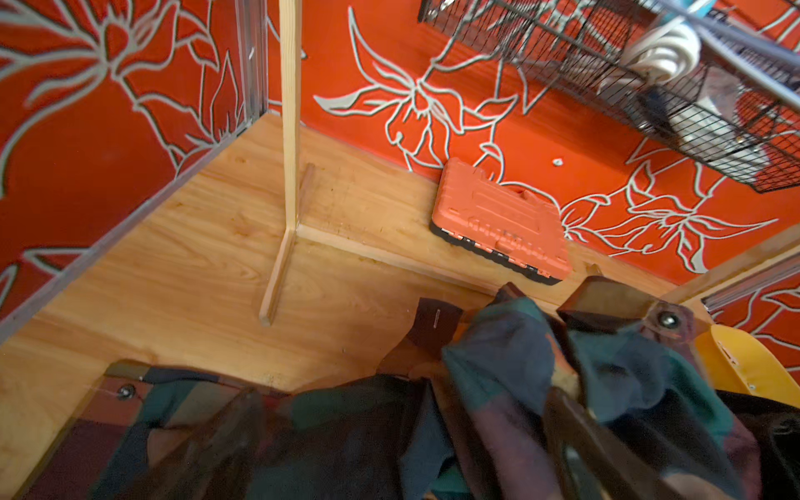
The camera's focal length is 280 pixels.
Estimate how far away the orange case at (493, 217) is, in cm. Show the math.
Actual span ≈ 26.4 cm
Opposite edges: (438, 192), (567, 251)
Apparent span = √((567 - 438)² + (251 - 192)²) = 142 px
Depth = focal length × actual span / apparent span = 280 × 26.4 / 142 = 52.1 cm
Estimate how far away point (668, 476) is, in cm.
13.8
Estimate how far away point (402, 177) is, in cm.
59.3
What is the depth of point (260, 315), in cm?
31.2
